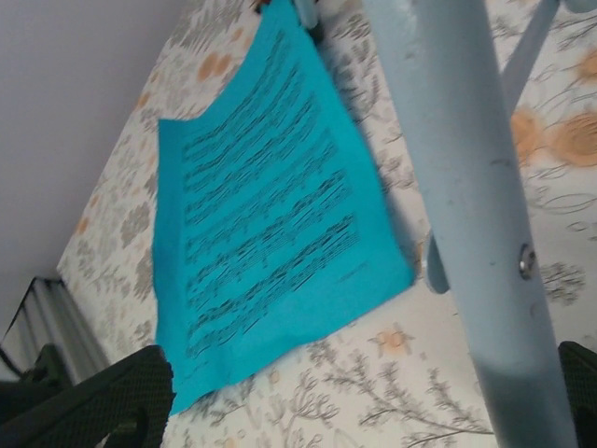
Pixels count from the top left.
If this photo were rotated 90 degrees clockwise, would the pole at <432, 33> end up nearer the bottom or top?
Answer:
bottom
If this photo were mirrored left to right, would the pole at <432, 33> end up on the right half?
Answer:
no
